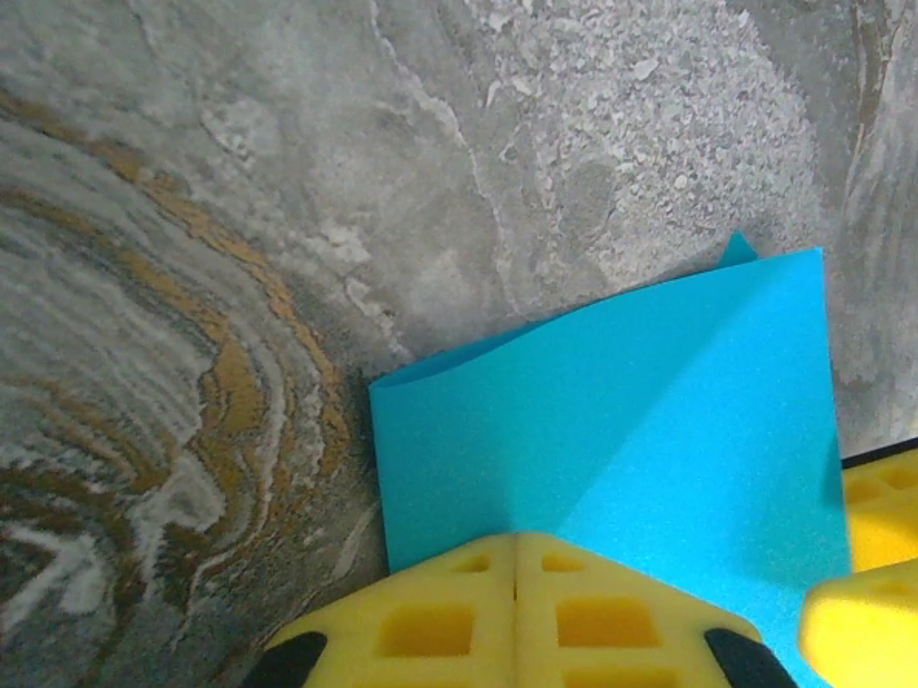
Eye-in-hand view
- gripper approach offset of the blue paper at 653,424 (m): 0.020
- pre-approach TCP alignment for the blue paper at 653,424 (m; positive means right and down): (+0.025, -0.013)
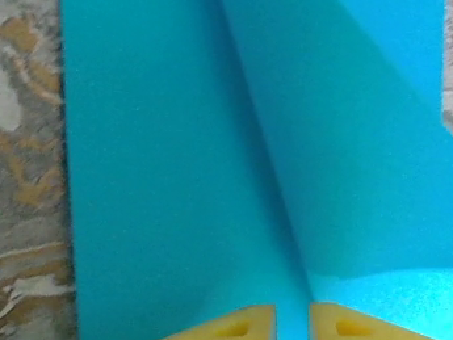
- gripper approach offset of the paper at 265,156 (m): 0.025
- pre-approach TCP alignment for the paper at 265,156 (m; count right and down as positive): (-0.005, -0.023)
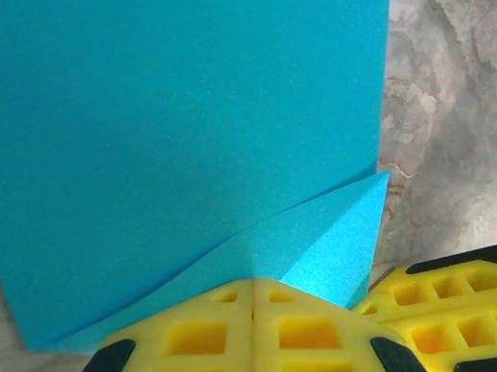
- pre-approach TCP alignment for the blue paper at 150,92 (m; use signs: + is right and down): (-0.017, -0.054)
